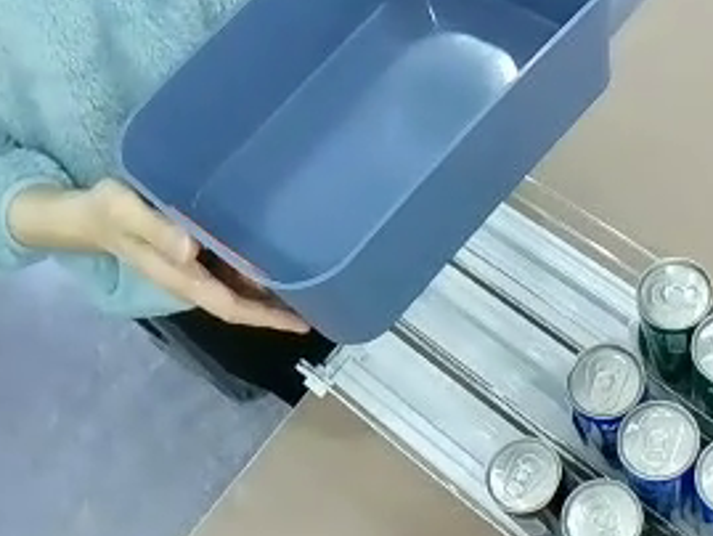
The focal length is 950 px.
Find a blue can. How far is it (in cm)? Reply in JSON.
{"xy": [658, 433], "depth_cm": 58.0}
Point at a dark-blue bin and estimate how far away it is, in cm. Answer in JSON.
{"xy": [372, 104], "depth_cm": 61.4}
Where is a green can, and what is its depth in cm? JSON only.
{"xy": [677, 295], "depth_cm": 60.6}
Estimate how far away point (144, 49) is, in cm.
58.3
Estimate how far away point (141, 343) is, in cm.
197.3
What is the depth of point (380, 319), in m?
0.541
